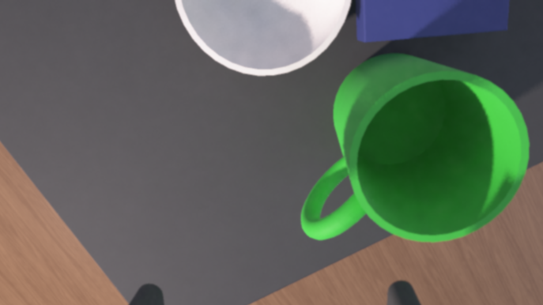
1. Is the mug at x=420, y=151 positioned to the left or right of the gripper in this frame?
Right.
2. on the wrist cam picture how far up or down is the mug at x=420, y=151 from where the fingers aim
0.033 metres up.
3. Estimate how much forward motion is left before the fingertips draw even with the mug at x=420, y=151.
0.121 metres.
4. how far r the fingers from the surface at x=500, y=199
0.099 metres.
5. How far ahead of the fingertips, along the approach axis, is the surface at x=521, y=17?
0.121 metres.
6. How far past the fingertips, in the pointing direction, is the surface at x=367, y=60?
0.121 metres.
